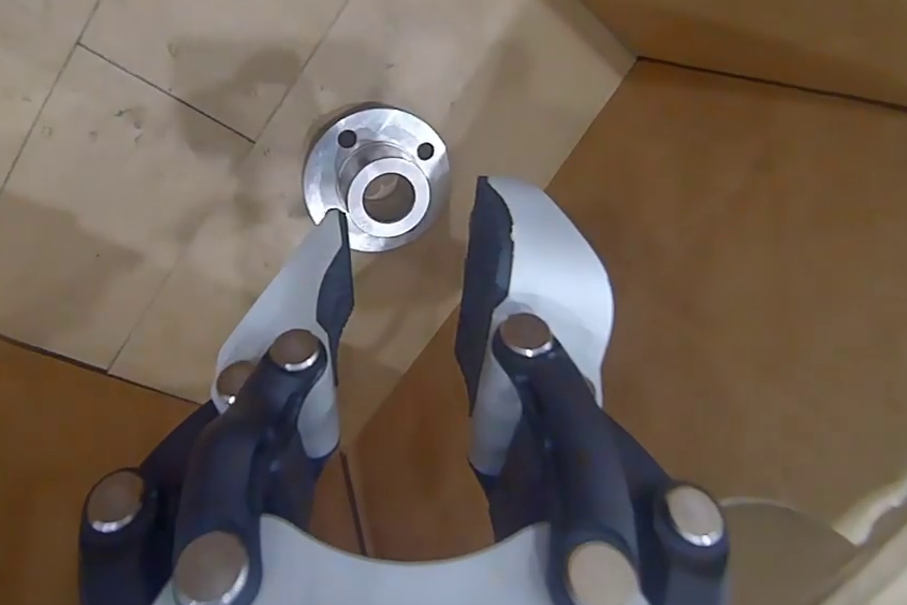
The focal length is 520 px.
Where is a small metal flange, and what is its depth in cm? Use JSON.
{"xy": [377, 166], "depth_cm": 17.4}
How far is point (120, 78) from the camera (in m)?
0.165
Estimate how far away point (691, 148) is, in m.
0.167
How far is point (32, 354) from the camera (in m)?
0.188
